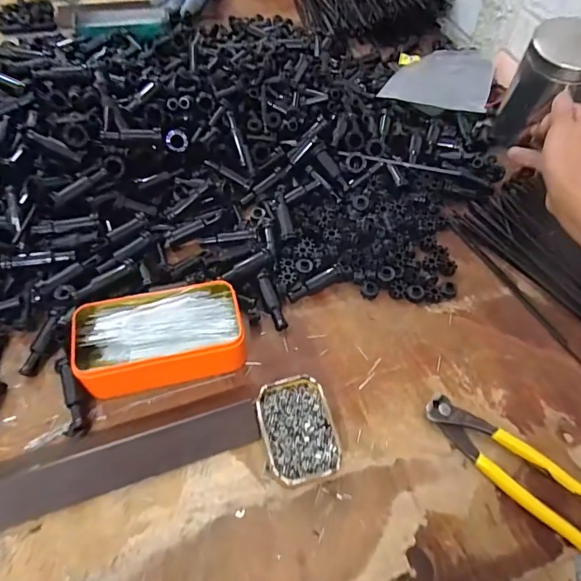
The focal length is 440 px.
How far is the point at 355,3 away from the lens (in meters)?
0.804

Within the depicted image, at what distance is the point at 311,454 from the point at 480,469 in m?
0.144

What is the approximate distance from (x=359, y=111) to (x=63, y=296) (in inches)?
17.11

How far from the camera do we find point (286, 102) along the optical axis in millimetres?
573

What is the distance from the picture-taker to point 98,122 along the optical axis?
0.512 meters

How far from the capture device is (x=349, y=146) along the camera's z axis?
21.62 inches

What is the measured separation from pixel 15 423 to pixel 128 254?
0.187 metres

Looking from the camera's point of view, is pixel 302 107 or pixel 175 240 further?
pixel 302 107

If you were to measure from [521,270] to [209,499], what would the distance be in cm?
40.8

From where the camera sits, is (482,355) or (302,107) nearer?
(482,355)

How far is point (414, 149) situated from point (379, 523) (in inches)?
17.30

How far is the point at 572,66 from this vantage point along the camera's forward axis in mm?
424

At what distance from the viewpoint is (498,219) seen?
1.711ft

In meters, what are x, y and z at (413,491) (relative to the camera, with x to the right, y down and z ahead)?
(0.104, 0.170, 0.359)

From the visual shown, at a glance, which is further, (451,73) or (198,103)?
(451,73)

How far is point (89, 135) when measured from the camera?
50.5cm

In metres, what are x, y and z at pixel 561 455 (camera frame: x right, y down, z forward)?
(0.241, 0.147, 0.374)

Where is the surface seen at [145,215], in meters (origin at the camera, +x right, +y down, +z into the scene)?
(-0.157, -0.081, 0.484)

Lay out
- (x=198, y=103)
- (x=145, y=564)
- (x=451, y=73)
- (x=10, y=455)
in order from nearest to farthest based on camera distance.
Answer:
(x=145, y=564)
(x=10, y=455)
(x=198, y=103)
(x=451, y=73)

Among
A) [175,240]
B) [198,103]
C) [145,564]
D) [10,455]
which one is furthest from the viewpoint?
[198,103]

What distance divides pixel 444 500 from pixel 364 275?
0.230 m

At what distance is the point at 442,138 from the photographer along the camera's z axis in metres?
0.616

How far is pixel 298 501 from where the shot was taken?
13.92 inches
